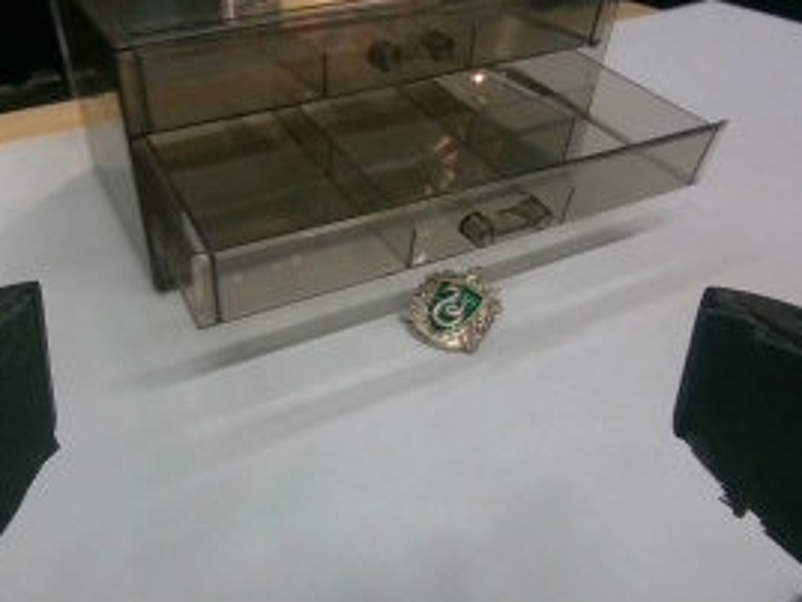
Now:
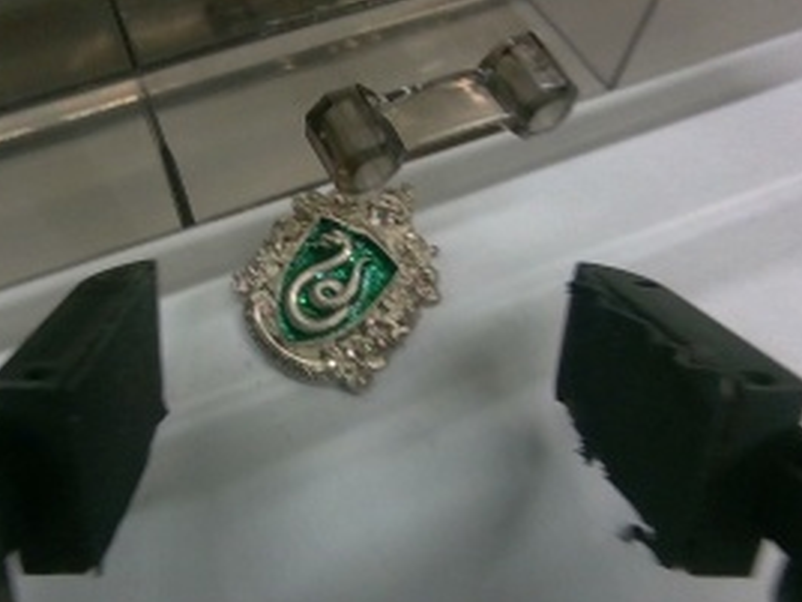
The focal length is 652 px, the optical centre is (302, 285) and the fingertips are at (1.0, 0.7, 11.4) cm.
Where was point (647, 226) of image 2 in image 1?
[584, 290]
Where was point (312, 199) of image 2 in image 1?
[436, 274]
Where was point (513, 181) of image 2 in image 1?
[519, 274]
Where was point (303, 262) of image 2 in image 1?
[437, 298]
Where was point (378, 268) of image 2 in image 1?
[473, 298]
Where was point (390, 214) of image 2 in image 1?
[473, 278]
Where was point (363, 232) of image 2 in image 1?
[463, 284]
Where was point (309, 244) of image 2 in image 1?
[438, 291]
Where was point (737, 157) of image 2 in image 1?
[620, 262]
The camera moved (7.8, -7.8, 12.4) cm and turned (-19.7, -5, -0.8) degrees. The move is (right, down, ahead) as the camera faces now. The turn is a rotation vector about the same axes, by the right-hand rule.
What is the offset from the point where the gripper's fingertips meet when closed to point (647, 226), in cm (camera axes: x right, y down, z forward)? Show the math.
Match in image 1: (584, 290)
Lens distortion: small
Without the rotation = (584, 290) rotated by (19.7, 5, 0.8) degrees = (676, 57)
Shift in y = 57 − 226 = -169 px
Pixels from centre = 57 − 285 = -228 px
Depth = (focal length × move down − pixels from centre × move ahead) ÷ shift = (652 × (-7.8) − (-228) × 12.4) ÷ (-169) = (-5085.6 − (-2827.2)) ÷ (-169) = -2258.4 ÷ (-169) = 13.4 cm
Right of the camera = (x − centre x) × depth ÷ focal length = (647 − 302) × 13.4 ÷ 652 = 7.1 cm
Down from the camera = (y − centre y) × depth ÷ focal length = (226 − 285) × 13.4 ÷ 652 = -1.2 cm
From the fingertips = (right, down, depth) − fingertips = (7.1, -1.2, 13.4) − (1.0, 0.7, 11.4) = (6.1, -1.9, 2.0) cm
If I closed now, would that point be between the fingertips? no
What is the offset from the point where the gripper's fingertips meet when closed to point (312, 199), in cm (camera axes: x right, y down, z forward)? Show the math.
Match in image 1: (436, 274)
Lens distortion: small
Without the rotation = (436, 274) rotated by (19.7, 5, 0.8) degrees = (510, 38)
Shift in x = 510 − 312 = 198 px
Pixels from centre = 510 − 302 = 208 px
Depth = (focal length × move right − pixels from centre × move ahead) ÷ shift = (652 × 7.8 − 208 × 12.4) ÷ 198 = (5085.6 − 2579.2) ÷ 198 = 2506.4 ÷ 198 = 12.7 cm
Right of the camera = (x − centre x) × depth ÷ focal length = (312 − 302) × 12.7 ÷ 652 = 0.2 cm
Down from the camera = (y − centre y) × depth ÷ focal length = (199 − 285) × 12.7 ÷ 652 = -1.7 cm
From the fingertips = (right, down, depth) − fingertips = (0.2, -1.7, 12.7) − (1.0, 0.7, 11.4) = (-0.8, -2.4, 1.3) cm
If I closed now, would that point be between the fingertips? no
